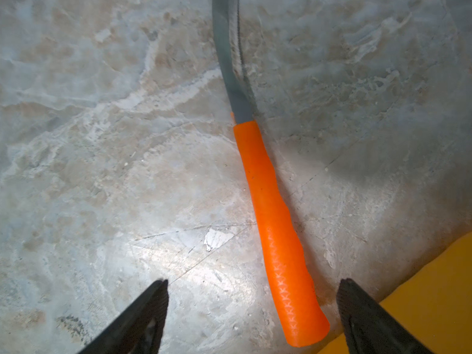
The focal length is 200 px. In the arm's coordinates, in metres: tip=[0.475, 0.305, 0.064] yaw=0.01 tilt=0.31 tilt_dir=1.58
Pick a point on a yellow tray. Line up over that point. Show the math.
Yellow tray: at (456, 294)
Where the gripper would land: (250, 236)
Error right in the picture: about 0.112 m
Error up in the picture: about -0.011 m
Picture right, in the arm's axes = (cos(yaw), sin(yaw)) = (cos(0.01), sin(0.01)) = (1.000, 0.010)
Picture up, in the arm's axes = (-sin(yaw), cos(yaw)) = (-0.010, 1.000)
Move = error right * picture right + error up * picture up = 0.112 * (1.000, 0.010) + (-0.011) * (-0.010, 1.000) = (0.112, -0.010) m
New position = tip + move = (0.475, 0.305) + (0.112, -0.010) = (0.587, 0.295) m
Length of the move = sqrt(0.112^2 + (-0.010)^2) = 0.112 m
Already lined up (within 0.02 m)? 0.112 >= 0.02, so no
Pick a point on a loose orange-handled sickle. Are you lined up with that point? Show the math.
Loose orange-handled sickle: at (277, 230)
Where the gripper would land: (250, 236)
Error right in the picture: about 0.018 m
Error up in the picture: about 0.011 m
Picture right, in the arm's axes = (cos(yaw), sin(yaw)) = (cos(0.01), sin(0.01)) = (1.000, 0.010)
Picture up, in the arm's axes = (-sin(yaw), cos(yaw)) = (-0.010, 1.000)
Move = error right * picture right + error up * picture up = 0.018 * (1.000, 0.010) + 0.011 * (-0.010, 1.000) = (0.018, 0.011) m
New position = tip + move = (0.475, 0.305) + (0.018, 0.011) = (0.493, 0.316) m
Length of the move = sqrt(0.018^2 + 0.011^2) = 0.021 m
Lined up (within 0.02 m)? 0.021 >= 0.02, so no
